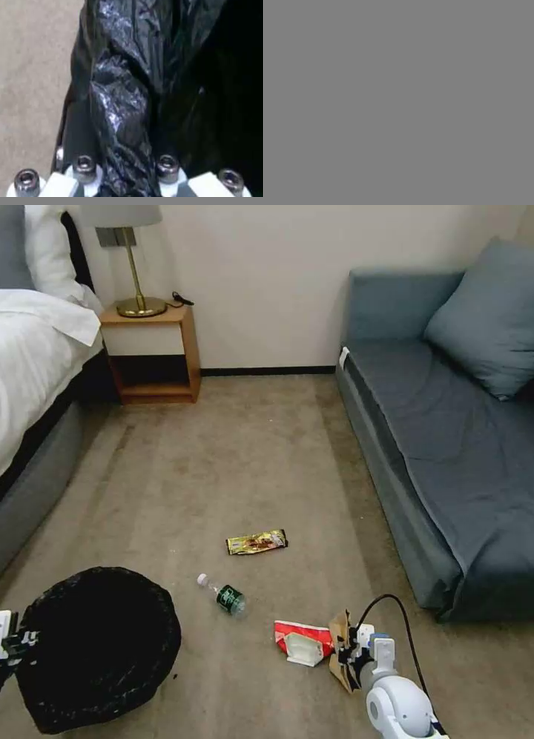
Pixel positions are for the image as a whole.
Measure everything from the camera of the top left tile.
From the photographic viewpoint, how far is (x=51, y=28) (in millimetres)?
481

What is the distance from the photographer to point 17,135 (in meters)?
0.421

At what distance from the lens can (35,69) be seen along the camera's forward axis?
457mm

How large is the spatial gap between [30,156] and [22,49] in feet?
0.469

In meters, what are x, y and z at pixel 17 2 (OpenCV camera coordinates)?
(-0.205, -0.131, 0.495)

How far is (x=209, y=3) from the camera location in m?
0.123

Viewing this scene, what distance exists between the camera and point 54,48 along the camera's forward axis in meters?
0.470

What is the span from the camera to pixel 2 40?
0.469 m

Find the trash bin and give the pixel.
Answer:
(152, 25)

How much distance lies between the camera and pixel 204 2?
12.1 cm

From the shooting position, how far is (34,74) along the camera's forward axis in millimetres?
453

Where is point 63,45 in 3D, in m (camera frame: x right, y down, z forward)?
(-0.115, -0.067, 0.472)
